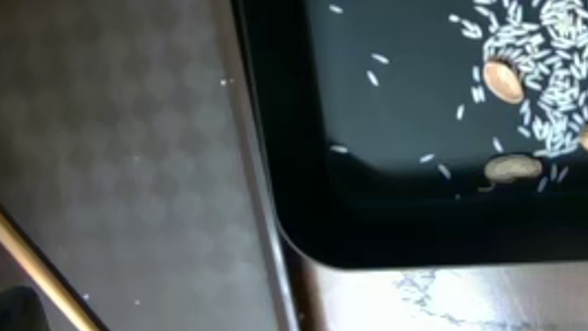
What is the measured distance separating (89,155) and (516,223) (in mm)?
183

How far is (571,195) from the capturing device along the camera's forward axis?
26.3cm

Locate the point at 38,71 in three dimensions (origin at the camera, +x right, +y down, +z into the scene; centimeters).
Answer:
(-10.8, -4.1, 32.1)

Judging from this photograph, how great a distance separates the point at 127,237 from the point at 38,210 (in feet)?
0.143

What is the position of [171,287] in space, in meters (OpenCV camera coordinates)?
(-0.052, 0.053, 0.333)

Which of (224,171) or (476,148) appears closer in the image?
(476,148)

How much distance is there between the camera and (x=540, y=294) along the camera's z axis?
0.283 m

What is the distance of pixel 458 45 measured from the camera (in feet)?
0.854

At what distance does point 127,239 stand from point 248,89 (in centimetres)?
10.3

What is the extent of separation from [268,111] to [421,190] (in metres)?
0.068

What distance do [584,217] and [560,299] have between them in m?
0.044

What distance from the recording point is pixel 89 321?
13.86 inches

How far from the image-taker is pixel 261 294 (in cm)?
32.0

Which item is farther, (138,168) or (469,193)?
(138,168)

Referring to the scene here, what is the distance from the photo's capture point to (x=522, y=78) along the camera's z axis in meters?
0.256

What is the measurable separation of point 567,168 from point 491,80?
44 mm

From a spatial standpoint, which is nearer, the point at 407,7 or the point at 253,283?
the point at 407,7

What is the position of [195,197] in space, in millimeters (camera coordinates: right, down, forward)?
(-40, 13, 316)

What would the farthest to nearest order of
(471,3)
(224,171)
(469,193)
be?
(224,171) > (469,193) > (471,3)

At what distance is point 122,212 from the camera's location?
12.98 inches

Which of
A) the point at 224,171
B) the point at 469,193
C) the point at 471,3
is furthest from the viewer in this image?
the point at 224,171

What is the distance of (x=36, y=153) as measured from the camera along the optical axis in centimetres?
33.4

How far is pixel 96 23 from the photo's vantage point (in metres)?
0.306
